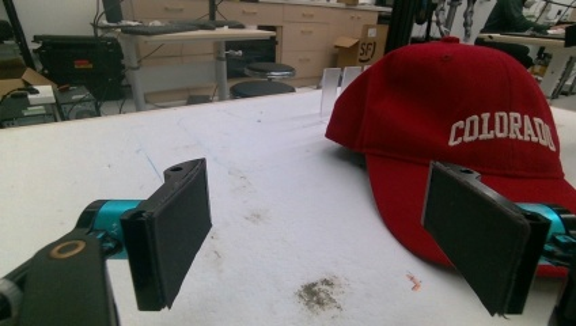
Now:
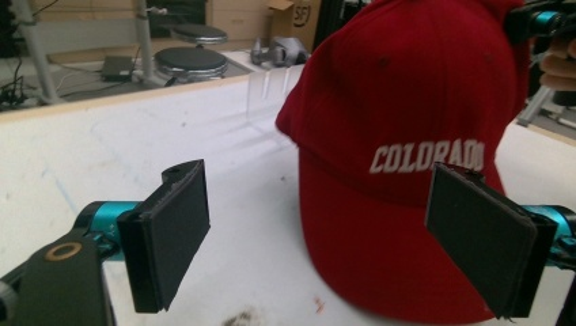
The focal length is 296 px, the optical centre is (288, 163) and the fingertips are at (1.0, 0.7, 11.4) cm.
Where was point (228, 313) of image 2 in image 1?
[308, 277]
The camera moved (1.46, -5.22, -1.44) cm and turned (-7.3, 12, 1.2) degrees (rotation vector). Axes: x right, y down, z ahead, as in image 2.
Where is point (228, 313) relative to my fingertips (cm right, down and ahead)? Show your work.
Match in image 1: (308, 277)
Lens distortion: small
Corrected for the turn = (308, 277) rotated by (7.3, -12, -1.2) degrees = (248, 236)
Disparity in y = 236 - 313 = -77 px
Pixels from centre = 236 - 163 = 73 px
Depth = (focal length * move down - pixels from centre * move ahead) / disparity = (296 * (-5.22) - 73 * (-1.44)) / (-77) = (-1545.12 - (-105.12)) / (-77) = -1440 / (-77) = 18.7 cm
Right of the camera = (x - centre x) * depth / focal length = (228 - 288) * 18.7 / 296 = -3.8 cm
Down from the camera = (y - centre y) * depth / focal length = (313 - 163) * 18.7 / 296 = 9.5 cm
From the fingertips = (right, down, depth) - fingertips = (-3.8, 9.5, 18.7) - (1.0, 0.7, 11.4) = (-4.8, 8.8, 7.3) cm
Between the fingers? no
